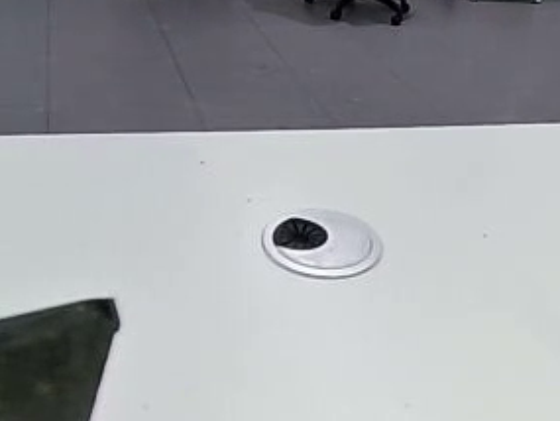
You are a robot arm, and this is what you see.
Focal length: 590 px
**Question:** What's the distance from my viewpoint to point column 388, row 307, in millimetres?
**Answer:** approx. 258 millimetres

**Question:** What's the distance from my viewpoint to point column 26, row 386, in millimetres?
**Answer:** approx. 74 millimetres

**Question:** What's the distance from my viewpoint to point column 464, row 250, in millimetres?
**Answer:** approx. 302 millimetres

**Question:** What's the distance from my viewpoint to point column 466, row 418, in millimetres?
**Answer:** approx. 208 millimetres

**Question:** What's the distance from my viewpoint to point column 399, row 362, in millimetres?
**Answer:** approx. 230 millimetres

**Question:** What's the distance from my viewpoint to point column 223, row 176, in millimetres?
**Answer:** approx. 347 millimetres

